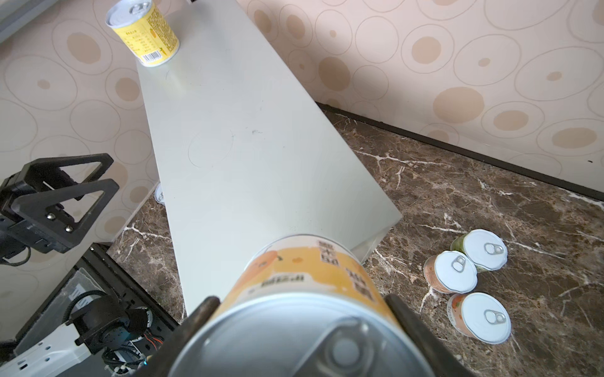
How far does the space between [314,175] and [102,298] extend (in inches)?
20.98

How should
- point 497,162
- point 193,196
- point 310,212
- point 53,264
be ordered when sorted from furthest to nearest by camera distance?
point 53,264, point 497,162, point 193,196, point 310,212

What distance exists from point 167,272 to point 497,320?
74.2 centimetres

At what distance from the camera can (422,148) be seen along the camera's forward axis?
1.962 ft

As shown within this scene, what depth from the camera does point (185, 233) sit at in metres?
0.219

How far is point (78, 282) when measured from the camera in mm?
608

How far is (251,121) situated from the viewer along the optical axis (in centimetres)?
26.7

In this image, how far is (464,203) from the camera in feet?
1.702

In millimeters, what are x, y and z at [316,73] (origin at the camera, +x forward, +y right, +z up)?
(667, 47, 334)

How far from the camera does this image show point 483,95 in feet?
1.552

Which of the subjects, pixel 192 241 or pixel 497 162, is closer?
pixel 192 241

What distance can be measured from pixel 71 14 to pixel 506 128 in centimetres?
100.9

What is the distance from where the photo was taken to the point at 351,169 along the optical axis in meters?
0.216

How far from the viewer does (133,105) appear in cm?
61.5

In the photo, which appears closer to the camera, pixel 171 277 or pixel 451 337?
pixel 451 337

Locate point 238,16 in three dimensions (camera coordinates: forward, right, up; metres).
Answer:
(0.370, -0.110, 0.279)

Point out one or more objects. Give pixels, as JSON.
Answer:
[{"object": "orange can", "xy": [304, 283]}]

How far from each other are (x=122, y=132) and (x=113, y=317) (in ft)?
1.518
